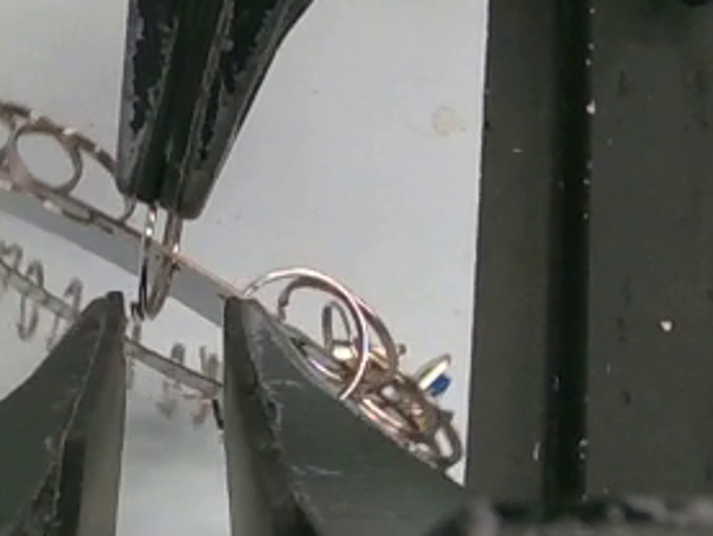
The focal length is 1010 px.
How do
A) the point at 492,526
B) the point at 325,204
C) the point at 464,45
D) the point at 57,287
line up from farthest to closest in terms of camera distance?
1. the point at 464,45
2. the point at 325,204
3. the point at 57,287
4. the point at 492,526

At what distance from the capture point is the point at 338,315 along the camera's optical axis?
38.4cm

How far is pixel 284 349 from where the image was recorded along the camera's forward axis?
0.404ft

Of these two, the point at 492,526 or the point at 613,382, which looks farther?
the point at 613,382

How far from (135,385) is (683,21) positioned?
0.269 m

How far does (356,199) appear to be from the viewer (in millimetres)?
397

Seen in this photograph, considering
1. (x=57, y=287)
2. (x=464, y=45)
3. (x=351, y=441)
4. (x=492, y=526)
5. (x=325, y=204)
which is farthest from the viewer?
(x=464, y=45)

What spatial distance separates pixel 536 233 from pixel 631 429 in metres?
0.080

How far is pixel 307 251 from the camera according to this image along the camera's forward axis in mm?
388

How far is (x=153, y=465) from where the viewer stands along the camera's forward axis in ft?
1.168

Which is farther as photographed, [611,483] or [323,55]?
[323,55]

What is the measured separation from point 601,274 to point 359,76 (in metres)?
0.121

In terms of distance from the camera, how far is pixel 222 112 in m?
0.123

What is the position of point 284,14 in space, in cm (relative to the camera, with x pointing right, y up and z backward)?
(-0.8, 3.0, -11.7)

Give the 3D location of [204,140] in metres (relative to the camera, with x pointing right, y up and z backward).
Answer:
(-0.019, 0.016, -0.126)

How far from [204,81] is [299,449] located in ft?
0.162

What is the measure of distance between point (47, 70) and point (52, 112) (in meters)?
0.018

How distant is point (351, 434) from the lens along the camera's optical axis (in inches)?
3.84

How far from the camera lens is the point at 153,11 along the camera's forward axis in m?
0.114

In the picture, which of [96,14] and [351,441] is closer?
[351,441]

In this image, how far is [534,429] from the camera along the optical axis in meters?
0.390

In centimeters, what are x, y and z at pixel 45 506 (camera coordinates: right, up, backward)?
(-2.4, -1.8, -7.5)

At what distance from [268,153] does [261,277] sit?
0.165 ft
